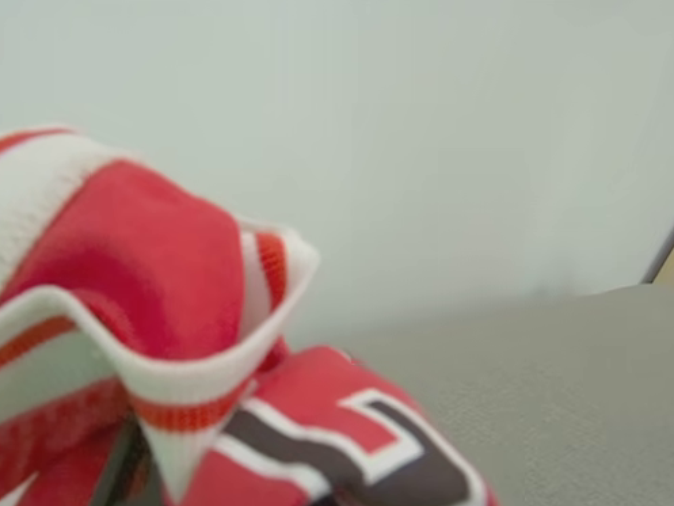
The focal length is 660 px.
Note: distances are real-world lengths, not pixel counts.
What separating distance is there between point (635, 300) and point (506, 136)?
32.0 centimetres

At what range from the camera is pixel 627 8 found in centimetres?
106.5

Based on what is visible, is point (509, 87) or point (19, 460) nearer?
point (19, 460)

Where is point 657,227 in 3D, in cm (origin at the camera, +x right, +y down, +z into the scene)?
(68.1, -4.5, 164.3)

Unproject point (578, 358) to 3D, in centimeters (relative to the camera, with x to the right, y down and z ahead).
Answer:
(26.1, 12.0, 79.2)

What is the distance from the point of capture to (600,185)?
129.6cm

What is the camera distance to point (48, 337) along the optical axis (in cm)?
8.1

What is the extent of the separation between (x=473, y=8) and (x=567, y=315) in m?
0.401

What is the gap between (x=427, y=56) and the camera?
79.8 cm

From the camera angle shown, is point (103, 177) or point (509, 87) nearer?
point (103, 177)

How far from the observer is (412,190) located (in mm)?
889

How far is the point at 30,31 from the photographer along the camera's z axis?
461 mm

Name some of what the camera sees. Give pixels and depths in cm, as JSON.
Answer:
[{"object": "grey seat", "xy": [667, 494], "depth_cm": 58.9}]

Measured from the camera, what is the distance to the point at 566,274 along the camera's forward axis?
4.556 ft

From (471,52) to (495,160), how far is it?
19.2 cm

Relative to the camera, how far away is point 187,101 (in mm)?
589

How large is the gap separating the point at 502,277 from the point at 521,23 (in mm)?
426

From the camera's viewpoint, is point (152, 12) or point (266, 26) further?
point (266, 26)
